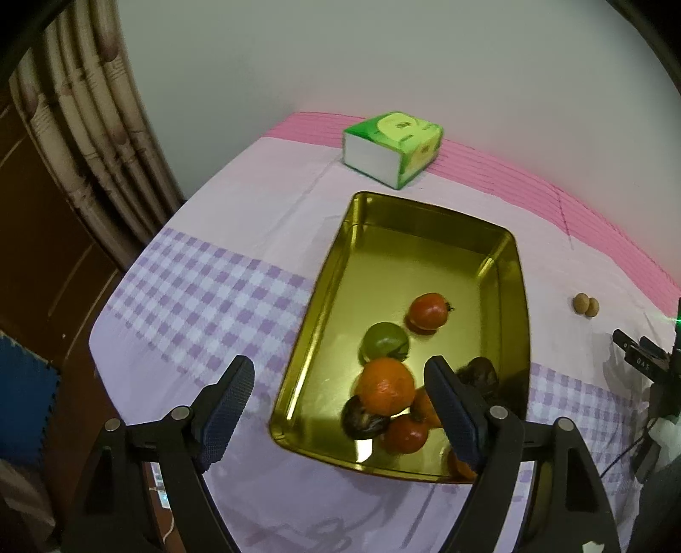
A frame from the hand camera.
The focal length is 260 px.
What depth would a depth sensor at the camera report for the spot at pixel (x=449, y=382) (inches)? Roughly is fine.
3

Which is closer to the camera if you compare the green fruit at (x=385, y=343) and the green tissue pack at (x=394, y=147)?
green fruit

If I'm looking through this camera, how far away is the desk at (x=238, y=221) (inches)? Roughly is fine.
12

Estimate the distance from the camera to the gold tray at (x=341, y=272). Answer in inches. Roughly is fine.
10

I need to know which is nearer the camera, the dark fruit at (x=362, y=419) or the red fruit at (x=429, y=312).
dark fruit

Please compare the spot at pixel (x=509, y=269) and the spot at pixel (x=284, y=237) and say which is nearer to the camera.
spot at pixel (x=509, y=269)

